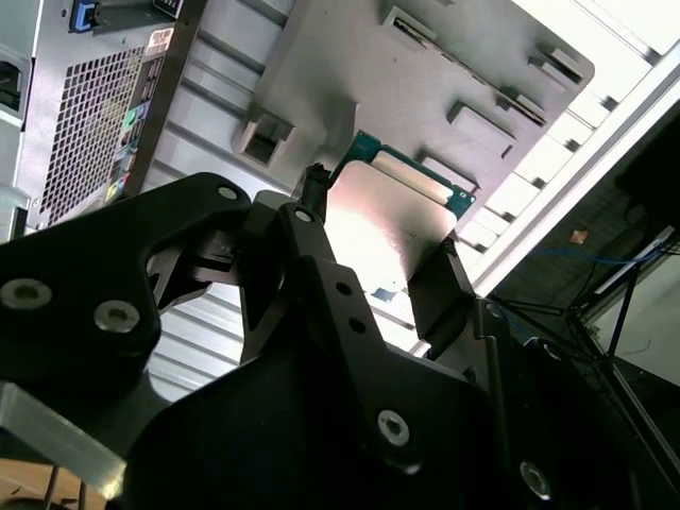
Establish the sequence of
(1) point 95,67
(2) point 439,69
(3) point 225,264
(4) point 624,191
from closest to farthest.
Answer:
1. (3) point 225,264
2. (1) point 95,67
3. (2) point 439,69
4. (4) point 624,191

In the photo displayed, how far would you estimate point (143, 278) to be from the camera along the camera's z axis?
7.5 cm

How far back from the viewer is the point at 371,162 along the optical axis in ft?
0.510

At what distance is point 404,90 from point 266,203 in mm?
240

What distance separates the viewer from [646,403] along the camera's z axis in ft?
5.338

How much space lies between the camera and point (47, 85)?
0.616ft

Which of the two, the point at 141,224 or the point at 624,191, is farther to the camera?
the point at 624,191

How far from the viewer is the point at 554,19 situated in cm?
29.7

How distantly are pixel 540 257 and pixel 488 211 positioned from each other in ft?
3.651

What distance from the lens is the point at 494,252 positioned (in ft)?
1.333

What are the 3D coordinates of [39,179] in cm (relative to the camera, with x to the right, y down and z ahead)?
(-15.8, -3.8, 22.0)

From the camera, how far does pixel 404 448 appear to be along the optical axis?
0.209ft

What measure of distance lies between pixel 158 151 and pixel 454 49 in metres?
0.252

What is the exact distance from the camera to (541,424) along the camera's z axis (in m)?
0.082

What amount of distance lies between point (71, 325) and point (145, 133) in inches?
12.66

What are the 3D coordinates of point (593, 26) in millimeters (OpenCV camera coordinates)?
(184, -163, 300)

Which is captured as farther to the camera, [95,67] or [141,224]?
[95,67]

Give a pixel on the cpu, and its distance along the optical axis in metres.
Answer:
(389,228), 0.153 metres
